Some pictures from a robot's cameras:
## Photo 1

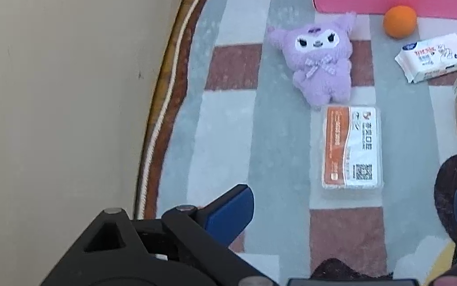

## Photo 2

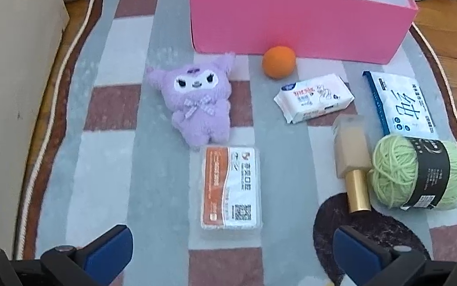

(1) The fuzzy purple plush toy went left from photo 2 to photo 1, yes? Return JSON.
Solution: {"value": "no"}
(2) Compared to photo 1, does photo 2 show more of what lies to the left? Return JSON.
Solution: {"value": "no"}
